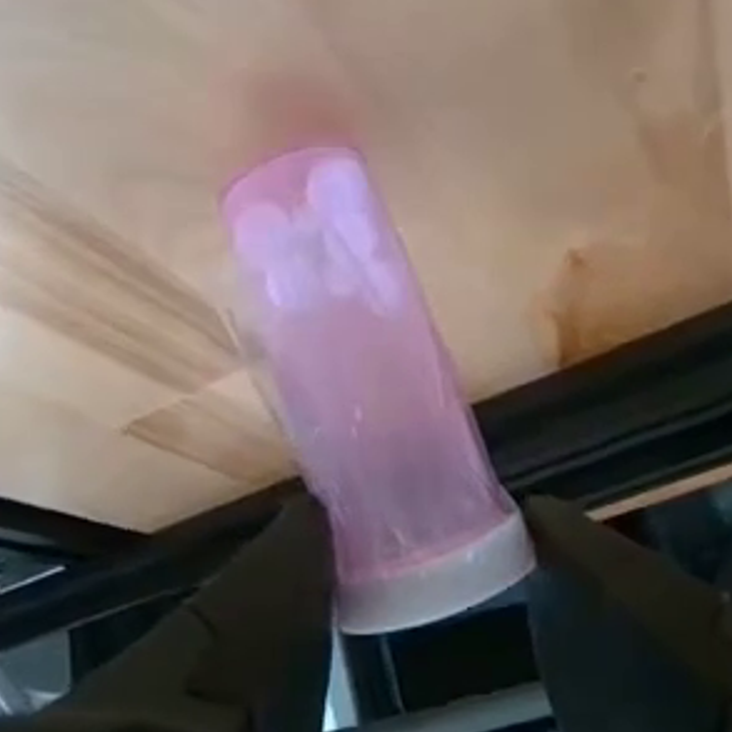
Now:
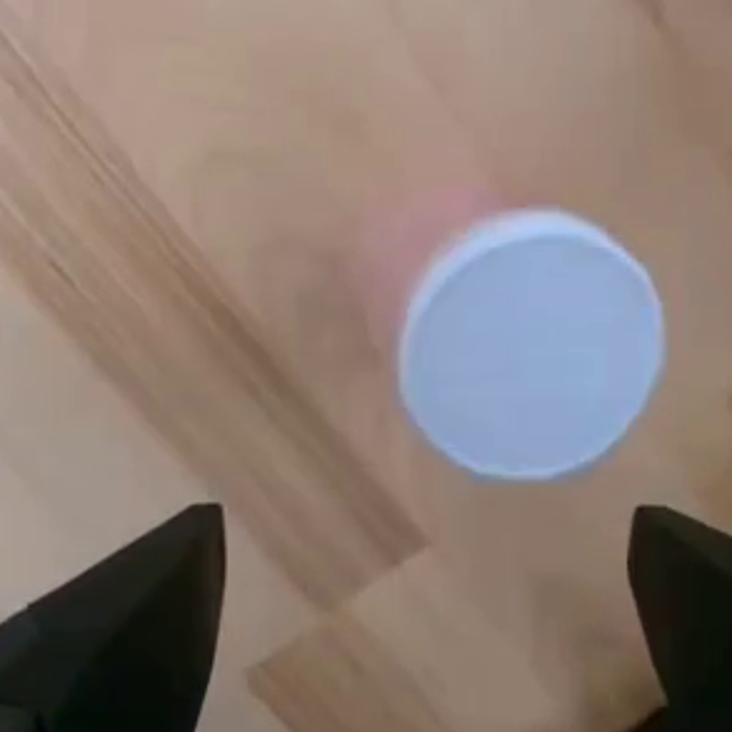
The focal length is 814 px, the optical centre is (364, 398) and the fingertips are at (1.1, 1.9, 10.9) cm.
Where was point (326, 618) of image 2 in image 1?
[188, 395]
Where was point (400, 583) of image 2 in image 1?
[251, 373]
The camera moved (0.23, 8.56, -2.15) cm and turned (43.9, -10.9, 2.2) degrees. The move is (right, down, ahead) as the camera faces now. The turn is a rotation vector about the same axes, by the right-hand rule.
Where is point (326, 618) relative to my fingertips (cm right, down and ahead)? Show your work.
Match in image 1: (188, 395)
Lens distortion: small
Corrected for the turn = (188, 395) rotated by (-43.9, 10.9, -2.2) degrees = (334, 1173)
Parallax in y = 1173 - 618 = 555 px
Pixels from centre = 1173 - 398 = 775 px
Depth = (focal length * move down - pixels from centre * move ahead) / parallax = (814 * 8.56 - 775 * (-2.15)) / 555 = (6967.84 - (-1666.25)) / 555 = 8634.09 / 555 = 15.6 cm
Right of the camera = (x - centre x) * depth / focal length = (326 - 364) * 15.6 / 814 = -0.7 cm
Down from the camera = (y - centre y) * depth / focal length = (618 - 398) * 15.6 / 814 = 4.2 cm
Offset = (right, down, depth) - fingertips = (-0.7, 4.2, 15.6) - (1.1, 1.9, 10.9) = (-1.8, 2.3, 4.7) cm
If I closed now, would that point be between the fingertips? no
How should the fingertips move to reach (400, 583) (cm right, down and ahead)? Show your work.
Match in image 1: (251, 373)
Lens distortion: small
Corrected for the turn = (251, 373) rotated by (-43.9, 10.9, -2.2) degrees = (418, 1136)
Parallax in y = 1136 - 583 = 553 px
Pixels from centre = 1136 - 398 = 738 px
Depth = (focal length * move down - pixels from centre * move ahead) / parallax = (814 * 8.56 - 738 * (-2.15)) / 553 = (6967.84 - (-1586.7)) / 553 = 8554.54 / 553 = 15.5 cm
Right of the camera = (x - centre x) * depth / focal length = (400 - 364) * 15.5 / 814 = 0.7 cm
Down from the camera = (y - centre y) * depth / focal length = (583 - 398) * 15.5 / 814 = 3.5 cm
Offset = (right, down, depth) - fingertips = (0.7, 3.5, 15.5) - (1.1, 1.9, 10.9) = (-0.4, 1.6, 4.6) cm
If I closed now, would that point be between the fingertips? no
